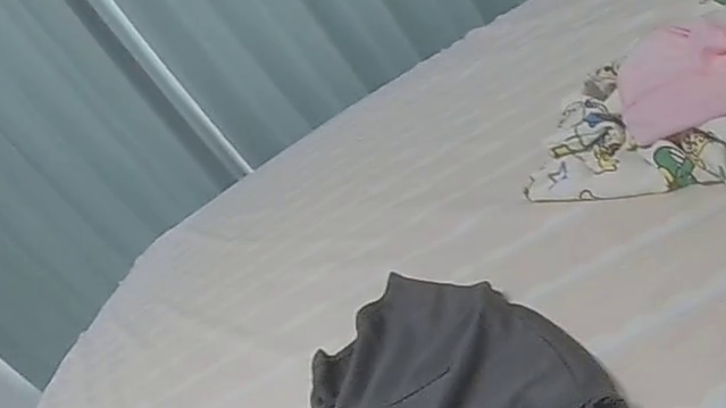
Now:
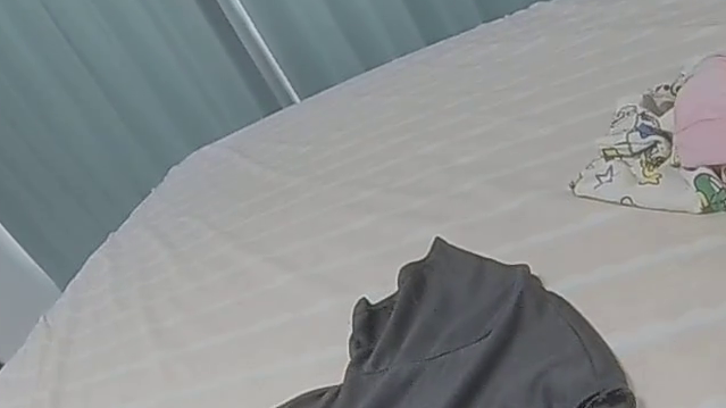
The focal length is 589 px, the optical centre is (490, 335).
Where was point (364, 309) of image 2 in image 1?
[322, 362]
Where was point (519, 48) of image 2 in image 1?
[459, 75]
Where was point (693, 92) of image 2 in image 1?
[635, 65]
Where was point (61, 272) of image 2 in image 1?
[43, 380]
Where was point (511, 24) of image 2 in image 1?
[449, 56]
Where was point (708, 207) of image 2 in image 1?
[674, 183]
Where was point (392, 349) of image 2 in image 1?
[355, 400]
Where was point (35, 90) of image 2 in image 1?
out of view
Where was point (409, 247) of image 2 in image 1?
[365, 290]
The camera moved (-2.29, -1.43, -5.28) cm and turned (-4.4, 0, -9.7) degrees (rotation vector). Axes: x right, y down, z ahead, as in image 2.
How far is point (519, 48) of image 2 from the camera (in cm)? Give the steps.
In image 1: (459, 75)
Lens distortion: too large to triangulate
Depth by eye ≈ 100.0 cm
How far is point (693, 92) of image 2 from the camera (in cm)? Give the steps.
In image 1: (635, 65)
Lens distortion: too large to triangulate
Depth by eye ≈ 47.2 cm
